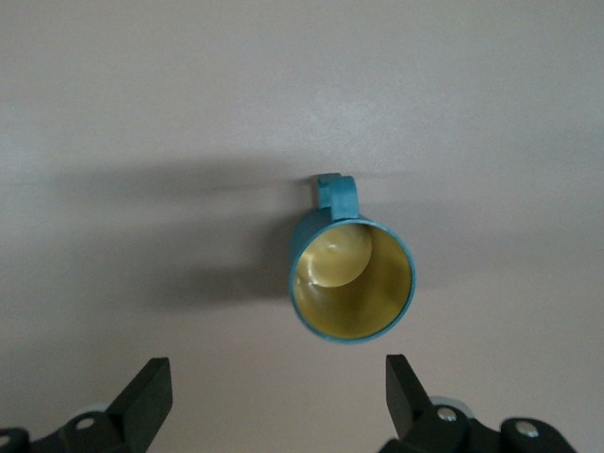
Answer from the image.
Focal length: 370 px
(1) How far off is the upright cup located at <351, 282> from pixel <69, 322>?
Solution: 25.3 centimetres
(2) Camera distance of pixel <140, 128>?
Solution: 29.4 centimetres
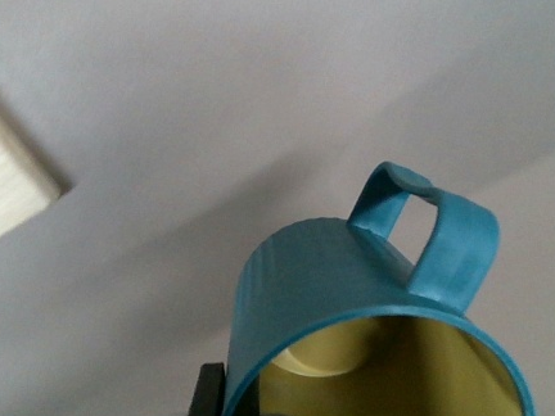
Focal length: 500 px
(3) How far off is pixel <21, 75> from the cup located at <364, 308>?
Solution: 25.0 centimetres
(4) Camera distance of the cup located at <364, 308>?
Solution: 12.0 centimetres
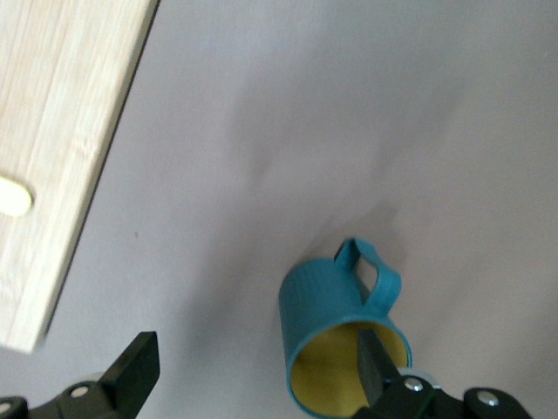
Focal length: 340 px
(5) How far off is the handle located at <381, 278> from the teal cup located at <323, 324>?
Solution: 4.6 centimetres
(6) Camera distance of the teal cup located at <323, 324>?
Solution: 20.6 centimetres
